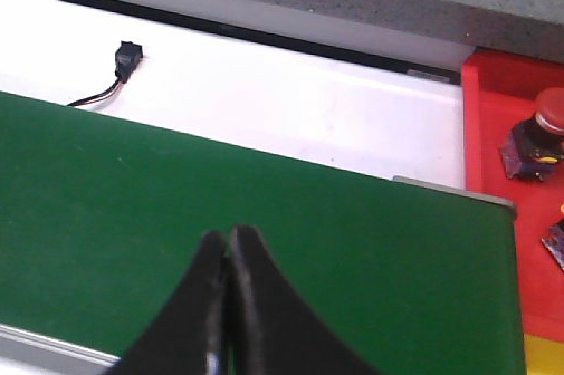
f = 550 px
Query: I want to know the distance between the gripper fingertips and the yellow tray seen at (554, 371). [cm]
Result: Approximately 33.4 cm.
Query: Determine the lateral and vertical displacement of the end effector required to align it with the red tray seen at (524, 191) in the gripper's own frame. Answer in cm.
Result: Aligning the claw with the red tray seen at (524, 191) in the gripper frame takes 23.0 cm to the right and 13.3 cm down.
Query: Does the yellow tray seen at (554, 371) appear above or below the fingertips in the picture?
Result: The yellow tray seen at (554, 371) appears below the fingertips in the picture.
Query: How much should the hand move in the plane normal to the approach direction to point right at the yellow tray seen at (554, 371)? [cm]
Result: The in-plane displacement from the gripper axis to the yellow tray seen at (554, 371) amounts to 20.4 cm to the right and 19.8 cm down.
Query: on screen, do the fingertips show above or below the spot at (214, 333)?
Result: In the photo, the fingertips are above the spot at (214, 333).
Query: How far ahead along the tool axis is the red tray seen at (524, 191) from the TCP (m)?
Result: The red tray seen at (524, 191) is 0.293 m ahead.
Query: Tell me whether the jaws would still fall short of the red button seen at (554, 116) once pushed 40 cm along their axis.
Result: No
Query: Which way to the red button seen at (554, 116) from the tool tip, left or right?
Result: The red button seen at (554, 116)? right.
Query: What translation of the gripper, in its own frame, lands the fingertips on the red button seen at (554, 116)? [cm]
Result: In the end effector's own frame, reaching the red button seen at (554, 116) takes a move of 22.7 cm to the right, 6.2 cm down and 27.0 cm forward.
